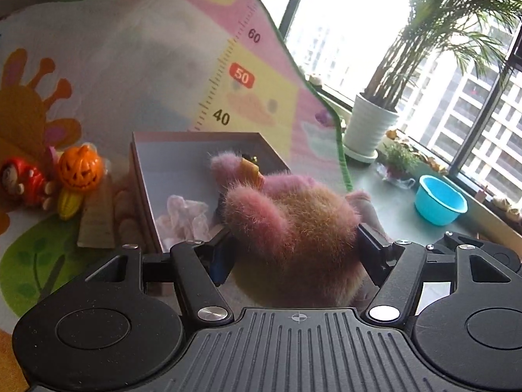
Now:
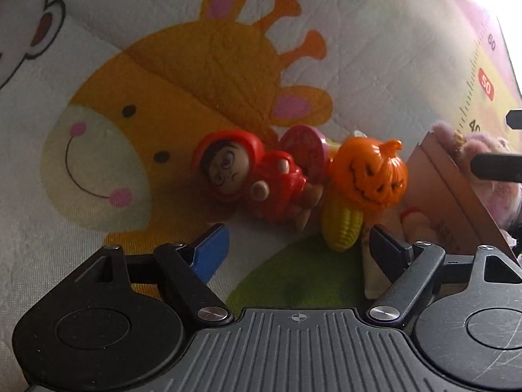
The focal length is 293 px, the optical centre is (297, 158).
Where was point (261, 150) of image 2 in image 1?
[22, 165]
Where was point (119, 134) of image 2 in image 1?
out of view
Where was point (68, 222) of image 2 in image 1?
out of view
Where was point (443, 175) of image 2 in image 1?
[134, 161]
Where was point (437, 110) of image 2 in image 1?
[173, 110]
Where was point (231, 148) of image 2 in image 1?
[9, 167]
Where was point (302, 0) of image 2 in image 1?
[56, 58]
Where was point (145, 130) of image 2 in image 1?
out of view
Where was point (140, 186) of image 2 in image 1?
out of view
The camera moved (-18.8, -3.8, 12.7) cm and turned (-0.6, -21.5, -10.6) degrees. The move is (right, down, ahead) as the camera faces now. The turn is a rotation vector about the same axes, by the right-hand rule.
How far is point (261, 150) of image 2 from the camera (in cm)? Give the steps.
Same point in image 1: (22, 165)
Lens distortion: too large to triangulate
Estimated depth ≈ 19.7 cm
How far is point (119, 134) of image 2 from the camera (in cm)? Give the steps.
Same point in image 1: out of view, so can't triangulate
Estimated depth ≈ 22.0 cm
